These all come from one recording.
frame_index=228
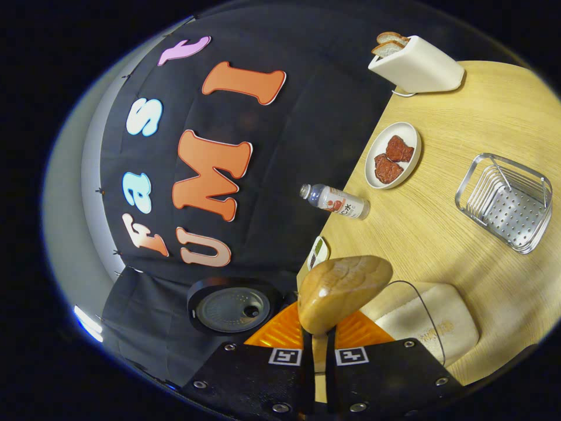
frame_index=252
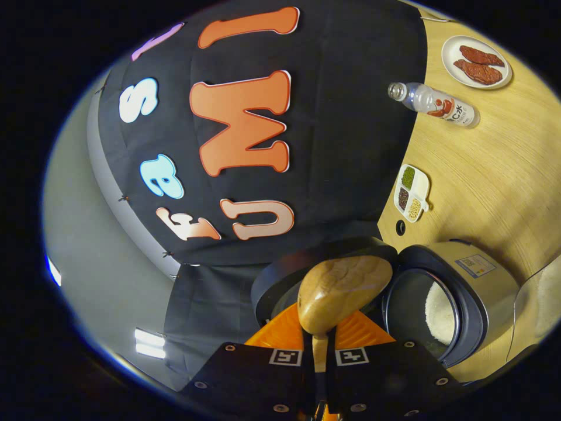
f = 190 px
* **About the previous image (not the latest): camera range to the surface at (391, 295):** 286 mm.
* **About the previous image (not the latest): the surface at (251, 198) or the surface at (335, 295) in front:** The surface at (335, 295).
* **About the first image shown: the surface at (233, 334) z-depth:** 397 mm.
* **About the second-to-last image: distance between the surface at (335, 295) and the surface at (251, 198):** 691 mm.
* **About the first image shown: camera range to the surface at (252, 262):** 922 mm.
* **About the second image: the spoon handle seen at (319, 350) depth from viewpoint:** 69 mm.
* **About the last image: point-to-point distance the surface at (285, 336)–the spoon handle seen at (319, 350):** 21 mm.
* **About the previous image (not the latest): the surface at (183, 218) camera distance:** 795 mm.
